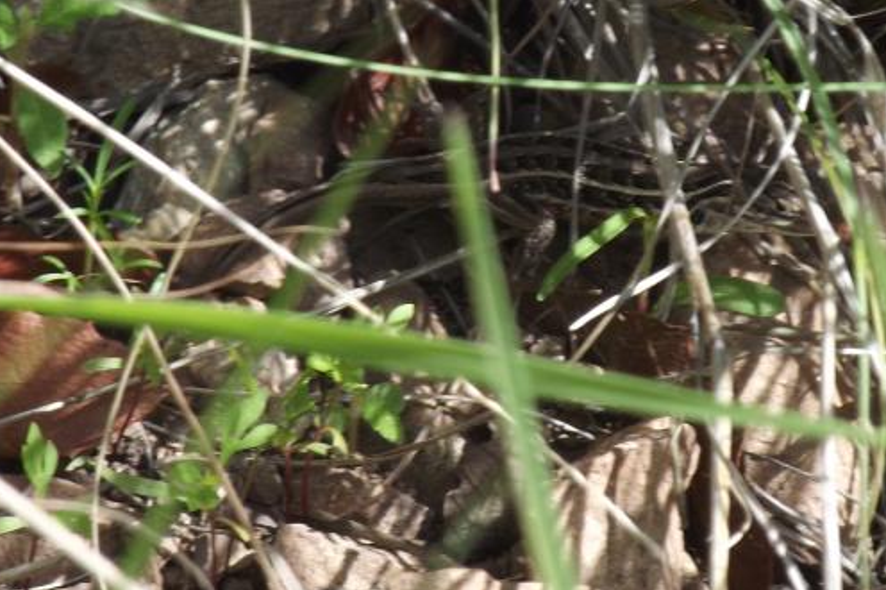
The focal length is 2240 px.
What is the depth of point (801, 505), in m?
0.547
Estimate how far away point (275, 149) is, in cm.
59.8
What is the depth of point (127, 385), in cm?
52.9
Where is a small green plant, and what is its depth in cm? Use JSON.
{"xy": [27, 27], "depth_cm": 55.9}
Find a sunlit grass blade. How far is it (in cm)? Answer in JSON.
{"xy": [588, 247], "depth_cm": 54.3}
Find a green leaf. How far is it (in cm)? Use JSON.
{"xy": [99, 8], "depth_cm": 52.8}
